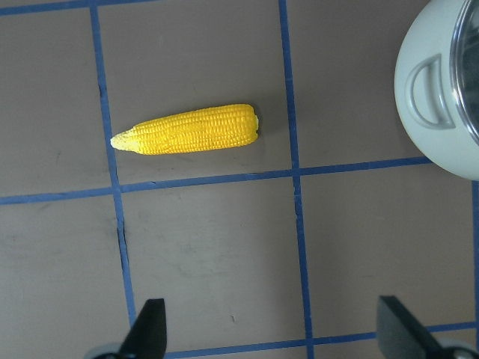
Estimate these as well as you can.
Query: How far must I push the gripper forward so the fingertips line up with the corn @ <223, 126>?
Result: approximately 25.7cm
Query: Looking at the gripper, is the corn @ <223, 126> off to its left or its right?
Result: left
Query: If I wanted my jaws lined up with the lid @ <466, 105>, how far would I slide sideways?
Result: 19.8cm to the right
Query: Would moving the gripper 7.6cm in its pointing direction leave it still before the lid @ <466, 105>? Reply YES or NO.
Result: YES
